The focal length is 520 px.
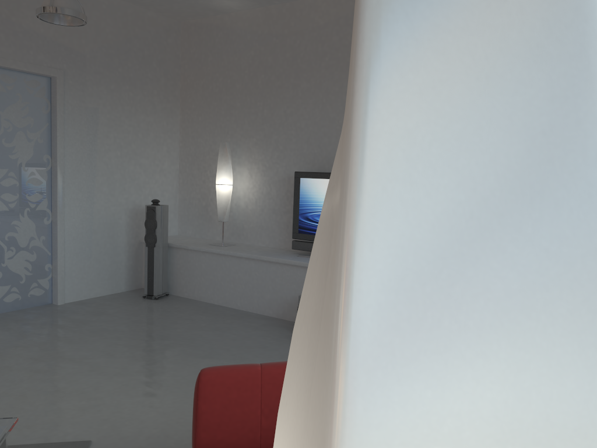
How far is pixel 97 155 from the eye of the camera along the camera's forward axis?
5.99m

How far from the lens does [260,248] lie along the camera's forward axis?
614 centimetres

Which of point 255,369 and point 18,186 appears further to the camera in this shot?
point 18,186

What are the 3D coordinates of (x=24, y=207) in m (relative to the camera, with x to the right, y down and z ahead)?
(-2.87, -0.17, 5.42)

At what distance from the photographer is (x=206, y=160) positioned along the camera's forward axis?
22.2 ft

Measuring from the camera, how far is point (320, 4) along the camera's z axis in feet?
18.7

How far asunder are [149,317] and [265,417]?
3.55 m

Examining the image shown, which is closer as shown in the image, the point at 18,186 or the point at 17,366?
the point at 17,366

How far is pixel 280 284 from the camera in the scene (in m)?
5.48

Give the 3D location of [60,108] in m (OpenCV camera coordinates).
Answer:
(-2.55, -1.24, 5.55)

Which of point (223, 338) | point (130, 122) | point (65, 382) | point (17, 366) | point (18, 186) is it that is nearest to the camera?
point (65, 382)

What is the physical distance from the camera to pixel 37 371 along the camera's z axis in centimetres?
383

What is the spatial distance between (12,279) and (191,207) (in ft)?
7.71

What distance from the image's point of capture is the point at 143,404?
3.36 metres

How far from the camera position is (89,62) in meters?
5.81

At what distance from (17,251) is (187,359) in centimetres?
248

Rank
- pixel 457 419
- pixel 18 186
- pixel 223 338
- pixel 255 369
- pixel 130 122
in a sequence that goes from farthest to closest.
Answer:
pixel 130 122 > pixel 18 186 > pixel 223 338 > pixel 255 369 > pixel 457 419

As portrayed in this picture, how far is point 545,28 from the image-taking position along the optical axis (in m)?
0.29

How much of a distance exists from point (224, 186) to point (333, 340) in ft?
19.5

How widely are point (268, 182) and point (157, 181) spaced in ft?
5.17

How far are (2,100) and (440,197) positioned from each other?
5850mm

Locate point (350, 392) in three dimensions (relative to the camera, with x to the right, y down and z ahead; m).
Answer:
(0.03, 0.09, 0.28)

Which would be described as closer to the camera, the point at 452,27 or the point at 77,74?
the point at 452,27
